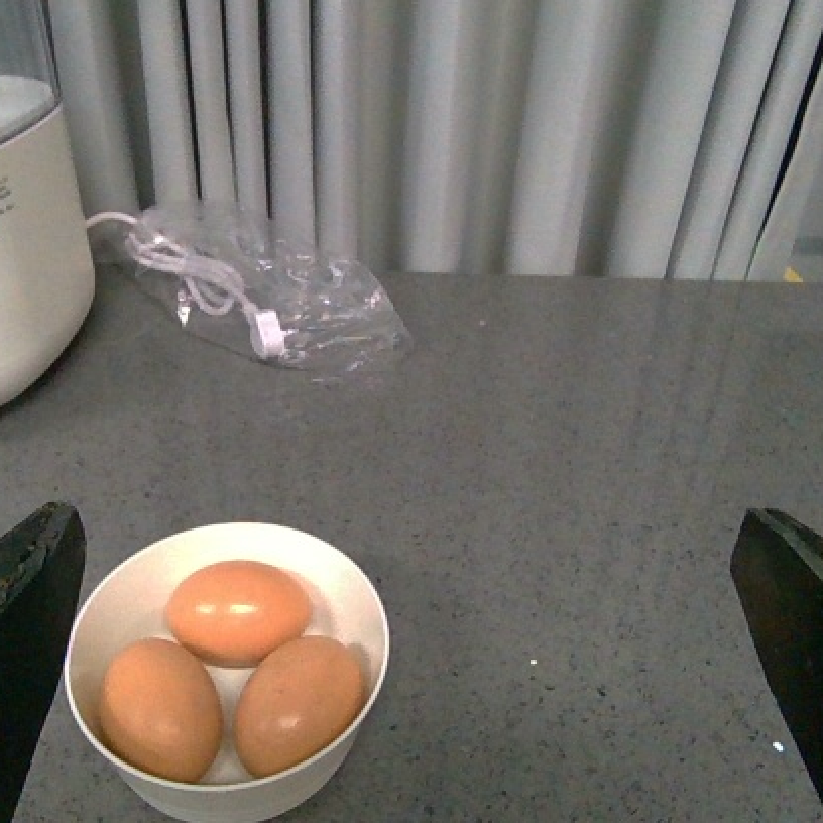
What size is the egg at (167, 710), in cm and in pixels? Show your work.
True size ≈ 4.8 cm
Edges: (102, 678), (220, 737)
Size in pixels = √((220 - 102)² + (737 - 678)²) = 132 px
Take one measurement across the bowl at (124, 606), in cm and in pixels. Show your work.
True size ≈ 11.5 cm
Edges: (128, 561), (336, 769)
Size in pixels = √((336 - 128)² + (769 - 561)²) = 294 px
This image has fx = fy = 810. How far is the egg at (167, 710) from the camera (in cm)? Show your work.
Distance from the camera = focal length × true size / size in pixels = 810 × 4.8 / 132 = 29.5 cm
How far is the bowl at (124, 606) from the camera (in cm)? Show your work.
Distance from the camera = focal length × true size / size in pixels = 810 × 11.5 / 294 = 31.7 cm
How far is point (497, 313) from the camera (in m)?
0.618
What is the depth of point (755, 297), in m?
0.638
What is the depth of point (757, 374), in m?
0.544
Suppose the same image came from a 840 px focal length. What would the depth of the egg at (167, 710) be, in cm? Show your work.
Distance from the camera = focal length × true size / size in pixels = 840 × 4.8 / 132 = 30.5 cm
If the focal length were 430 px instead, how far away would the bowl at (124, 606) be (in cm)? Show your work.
Distance from the camera = focal length × true size / size in pixels = 430 × 11.5 / 294 = 16.8 cm
